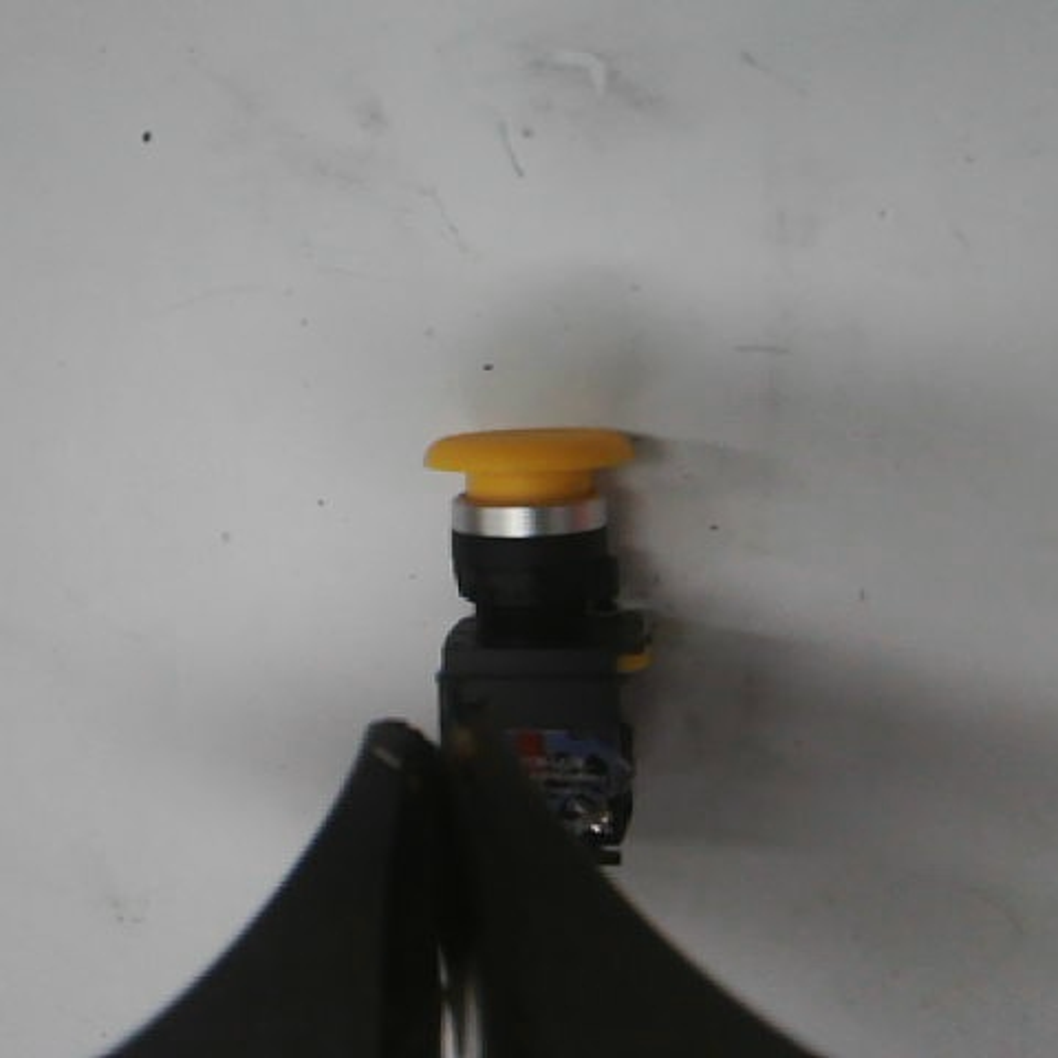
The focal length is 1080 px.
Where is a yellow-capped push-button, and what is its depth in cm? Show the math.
Position in the image: (519, 468)
Edges: (446, 470), (627, 462)
Apparent span = sqrt((627 - 446)^2 + (470 - 462)^2) = 181 px
Real span: about 3.3 cm
Distance = focal length * real span / apparent span = 1080 * 3.3 / 181 = 19.7 cm
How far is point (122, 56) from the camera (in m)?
0.230
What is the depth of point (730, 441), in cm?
21.4
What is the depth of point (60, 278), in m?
0.236
